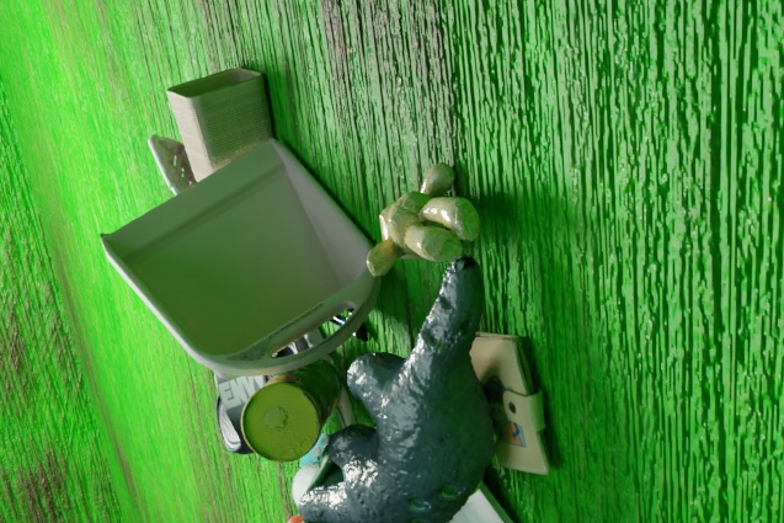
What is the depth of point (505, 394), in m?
0.893
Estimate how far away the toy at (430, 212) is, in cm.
88.5
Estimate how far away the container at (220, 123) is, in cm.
123.5
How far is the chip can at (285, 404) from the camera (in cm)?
108.5
